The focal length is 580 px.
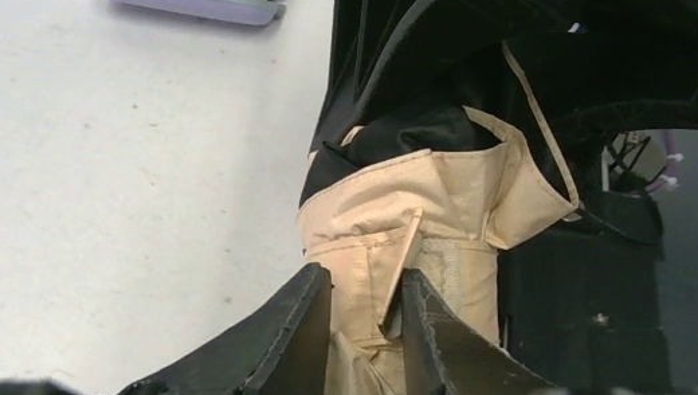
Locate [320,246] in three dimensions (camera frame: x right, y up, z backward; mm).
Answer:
(-8, -14, -164)

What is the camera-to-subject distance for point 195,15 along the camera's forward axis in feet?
2.054

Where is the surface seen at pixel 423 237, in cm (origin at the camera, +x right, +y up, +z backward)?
(2.0, -1.0, -15.1)

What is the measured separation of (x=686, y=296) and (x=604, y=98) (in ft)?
1.387

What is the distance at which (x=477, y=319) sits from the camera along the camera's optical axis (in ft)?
0.503

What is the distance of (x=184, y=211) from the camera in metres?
0.506

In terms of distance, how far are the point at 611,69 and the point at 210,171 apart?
1.387 feet

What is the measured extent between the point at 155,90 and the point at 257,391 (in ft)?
1.786

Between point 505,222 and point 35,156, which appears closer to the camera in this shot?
point 505,222

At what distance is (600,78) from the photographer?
15.8 centimetres

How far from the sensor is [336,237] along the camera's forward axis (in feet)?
0.526

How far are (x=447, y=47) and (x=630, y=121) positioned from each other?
0.191 feet

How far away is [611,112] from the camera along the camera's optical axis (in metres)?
0.157

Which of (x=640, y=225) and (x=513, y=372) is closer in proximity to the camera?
(x=513, y=372)

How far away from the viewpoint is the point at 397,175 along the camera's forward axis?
0.152m

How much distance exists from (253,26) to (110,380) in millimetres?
380

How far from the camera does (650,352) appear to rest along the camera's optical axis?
459 millimetres

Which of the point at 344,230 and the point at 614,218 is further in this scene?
the point at 614,218

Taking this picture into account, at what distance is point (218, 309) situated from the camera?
462 millimetres

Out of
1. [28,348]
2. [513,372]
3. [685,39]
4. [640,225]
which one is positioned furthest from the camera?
[640,225]

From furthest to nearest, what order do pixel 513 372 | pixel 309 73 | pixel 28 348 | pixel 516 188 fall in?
1. pixel 309 73
2. pixel 28 348
3. pixel 516 188
4. pixel 513 372

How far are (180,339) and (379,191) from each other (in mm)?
341

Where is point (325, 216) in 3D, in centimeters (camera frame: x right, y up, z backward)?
(-0.6, -0.6, -16.6)
